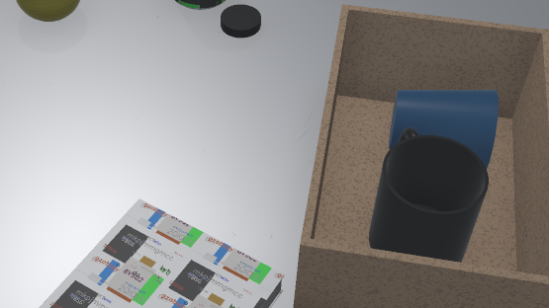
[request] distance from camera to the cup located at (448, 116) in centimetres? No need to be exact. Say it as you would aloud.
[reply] eighty-two centimetres
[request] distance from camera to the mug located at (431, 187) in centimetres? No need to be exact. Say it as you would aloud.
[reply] eighty-two centimetres
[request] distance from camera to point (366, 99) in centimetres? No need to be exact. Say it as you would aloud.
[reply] ninety-four centimetres
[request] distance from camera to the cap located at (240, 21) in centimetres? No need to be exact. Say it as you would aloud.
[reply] one hundred one centimetres
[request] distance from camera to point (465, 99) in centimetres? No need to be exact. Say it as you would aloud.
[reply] eighty-three centimetres
